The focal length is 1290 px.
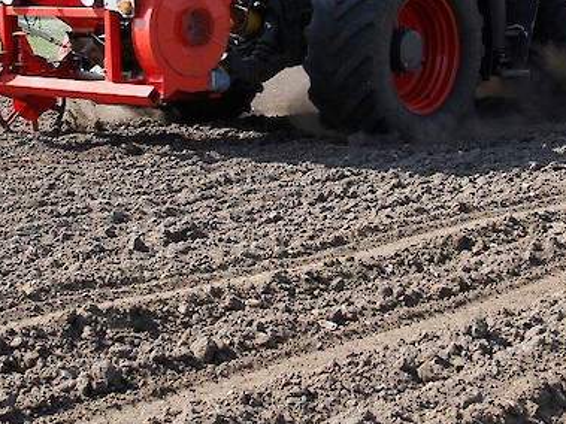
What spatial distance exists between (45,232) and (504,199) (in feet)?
6.84

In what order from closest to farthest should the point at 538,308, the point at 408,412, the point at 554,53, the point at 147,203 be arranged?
1. the point at 408,412
2. the point at 538,308
3. the point at 147,203
4. the point at 554,53

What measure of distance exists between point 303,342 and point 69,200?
227 centimetres

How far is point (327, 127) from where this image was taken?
24.8 ft

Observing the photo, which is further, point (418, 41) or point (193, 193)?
point (418, 41)

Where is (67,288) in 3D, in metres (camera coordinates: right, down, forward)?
(-0.72, 0.26, 4.46)

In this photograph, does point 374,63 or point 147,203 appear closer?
point 147,203

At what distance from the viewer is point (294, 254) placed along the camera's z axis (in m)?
4.96

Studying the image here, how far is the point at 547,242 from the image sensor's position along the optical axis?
202 inches

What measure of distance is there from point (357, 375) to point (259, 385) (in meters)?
0.28

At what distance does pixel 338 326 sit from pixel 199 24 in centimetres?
336

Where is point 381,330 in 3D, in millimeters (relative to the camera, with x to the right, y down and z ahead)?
(312, 375, 4084)

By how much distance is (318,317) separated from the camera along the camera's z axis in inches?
165

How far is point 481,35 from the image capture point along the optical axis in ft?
25.9

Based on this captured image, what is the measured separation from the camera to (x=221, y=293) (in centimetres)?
439

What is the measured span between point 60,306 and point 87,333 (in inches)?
12.5

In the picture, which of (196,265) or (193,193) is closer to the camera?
(196,265)

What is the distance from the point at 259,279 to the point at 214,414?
1.26 m

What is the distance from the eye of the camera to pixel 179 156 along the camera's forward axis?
7143 millimetres

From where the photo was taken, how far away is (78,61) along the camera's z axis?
780 centimetres

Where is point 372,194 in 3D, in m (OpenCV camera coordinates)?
(0.42, -0.08, 6.00)

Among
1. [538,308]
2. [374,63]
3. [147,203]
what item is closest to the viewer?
[538,308]

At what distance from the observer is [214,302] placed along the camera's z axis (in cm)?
431
